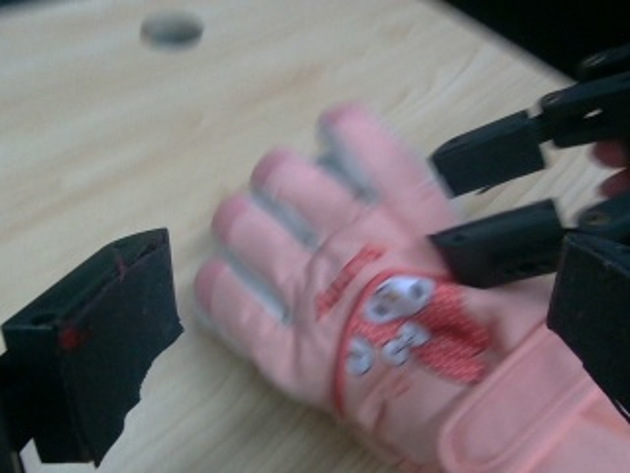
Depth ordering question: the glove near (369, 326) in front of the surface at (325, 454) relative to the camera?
Yes
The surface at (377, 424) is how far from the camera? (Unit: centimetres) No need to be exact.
I'd estimate 14 cm.
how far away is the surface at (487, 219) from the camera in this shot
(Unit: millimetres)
Depth: 133 mm.
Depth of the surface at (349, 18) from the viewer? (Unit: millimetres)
Estimated at 390 mm.
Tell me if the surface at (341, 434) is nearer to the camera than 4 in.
No
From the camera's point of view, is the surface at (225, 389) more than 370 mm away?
No
